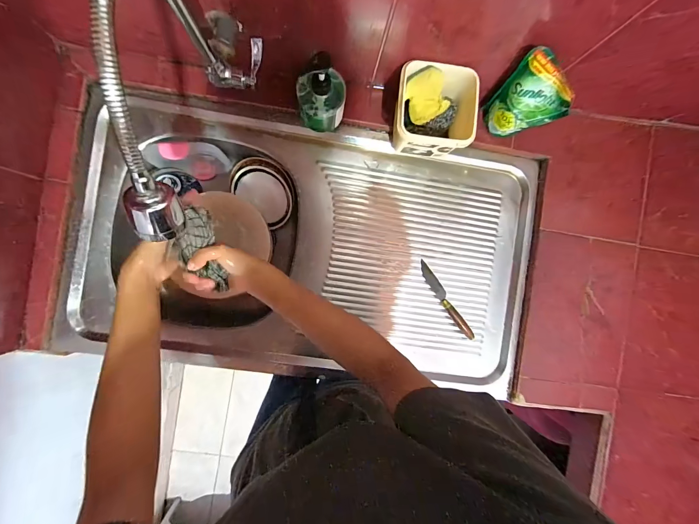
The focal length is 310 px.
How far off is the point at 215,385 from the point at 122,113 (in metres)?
1.237

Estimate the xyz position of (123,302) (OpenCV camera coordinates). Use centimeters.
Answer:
(-26.5, 4.8, 36.7)

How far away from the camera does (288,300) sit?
0.434 metres

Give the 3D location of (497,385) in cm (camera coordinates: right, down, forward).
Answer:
(30.7, 25.7, 64.8)

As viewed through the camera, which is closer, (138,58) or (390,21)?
(390,21)

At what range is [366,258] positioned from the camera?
0.628 metres

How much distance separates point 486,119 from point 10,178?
83.4 centimetres

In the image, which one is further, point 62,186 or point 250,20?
point 62,186

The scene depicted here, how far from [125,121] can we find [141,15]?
16.69 inches

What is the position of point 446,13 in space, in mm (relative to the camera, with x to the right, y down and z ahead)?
(133, -341, 430)

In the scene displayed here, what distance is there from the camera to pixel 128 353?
35.6cm

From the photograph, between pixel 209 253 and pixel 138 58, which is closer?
pixel 209 253

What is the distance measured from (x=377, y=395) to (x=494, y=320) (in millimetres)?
378

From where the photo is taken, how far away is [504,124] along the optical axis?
0.575 meters

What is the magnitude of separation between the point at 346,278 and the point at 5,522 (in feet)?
2.346

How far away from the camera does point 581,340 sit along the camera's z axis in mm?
651

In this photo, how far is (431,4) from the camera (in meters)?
0.419

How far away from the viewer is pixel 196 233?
0.404 metres

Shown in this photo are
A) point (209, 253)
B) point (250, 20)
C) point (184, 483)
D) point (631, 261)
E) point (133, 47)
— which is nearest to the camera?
point (209, 253)

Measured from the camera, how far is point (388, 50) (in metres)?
0.506

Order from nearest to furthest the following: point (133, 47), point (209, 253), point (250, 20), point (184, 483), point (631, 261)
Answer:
point (209, 253), point (250, 20), point (133, 47), point (631, 261), point (184, 483)

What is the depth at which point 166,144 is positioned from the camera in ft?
1.864

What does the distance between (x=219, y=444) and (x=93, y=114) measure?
119.6cm
